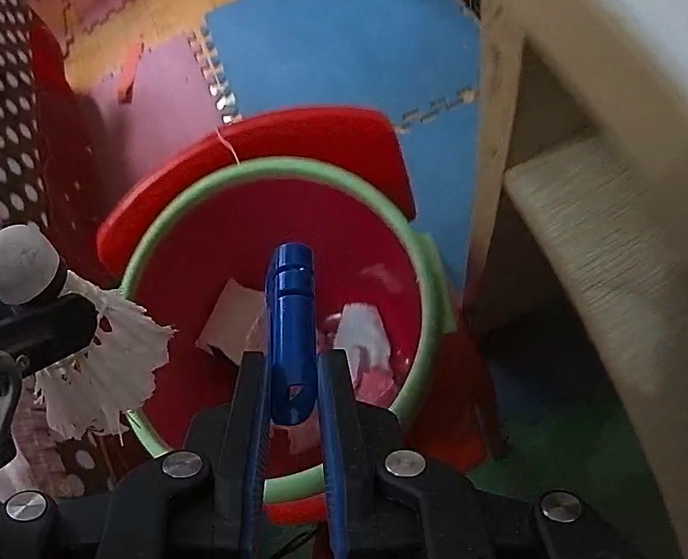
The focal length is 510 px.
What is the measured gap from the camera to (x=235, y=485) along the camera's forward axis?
0.260ft

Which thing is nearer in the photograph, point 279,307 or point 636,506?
point 279,307

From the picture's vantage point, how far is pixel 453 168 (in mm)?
880

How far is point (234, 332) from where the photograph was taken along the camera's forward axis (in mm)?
482

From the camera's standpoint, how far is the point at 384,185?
43.2cm

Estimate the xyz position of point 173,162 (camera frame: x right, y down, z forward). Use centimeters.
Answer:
(-14.4, -9.8, 40.2)

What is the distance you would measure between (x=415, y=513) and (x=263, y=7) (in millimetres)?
1220

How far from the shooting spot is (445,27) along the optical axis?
95.5cm

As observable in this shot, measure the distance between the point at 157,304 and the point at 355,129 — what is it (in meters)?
0.224

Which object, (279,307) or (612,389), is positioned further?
(612,389)

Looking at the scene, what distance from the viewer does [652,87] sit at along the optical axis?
0.193 feet

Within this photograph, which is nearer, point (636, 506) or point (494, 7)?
point (494, 7)

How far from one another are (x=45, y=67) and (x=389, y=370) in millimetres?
904

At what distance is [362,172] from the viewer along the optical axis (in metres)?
0.420

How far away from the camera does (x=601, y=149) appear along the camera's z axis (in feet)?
0.713

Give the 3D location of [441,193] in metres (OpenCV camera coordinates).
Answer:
(0.173, -0.149, 0.874)

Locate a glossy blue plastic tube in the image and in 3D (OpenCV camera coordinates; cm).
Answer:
[290, 333], at (-1.4, 1.4, 13.1)

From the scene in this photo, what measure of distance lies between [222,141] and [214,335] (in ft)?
0.613
